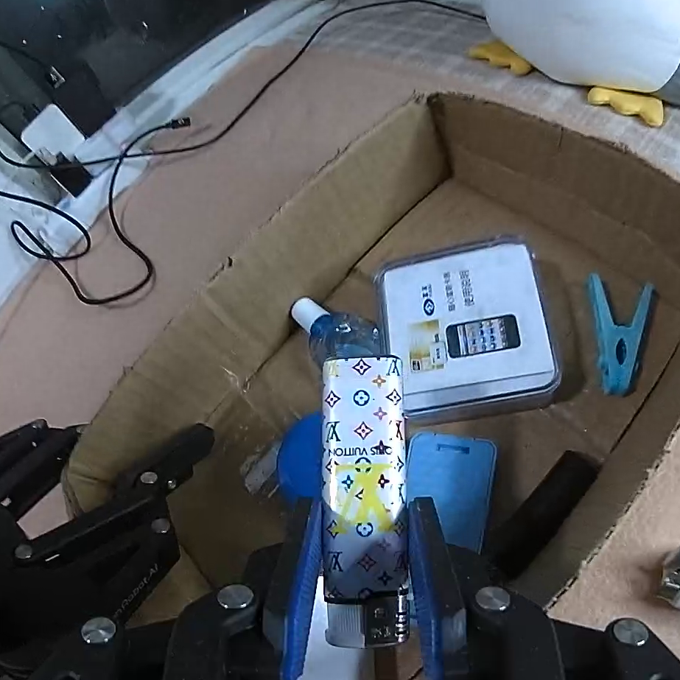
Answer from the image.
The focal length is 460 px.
The distance between the lens and the cardboard box at (453, 170) is twenty-three centimetres.
Of the patterned lighter and the blue clothespin, the one with the larger depth is the blue clothespin.
For the patterned lighter, the width is two centimetres.
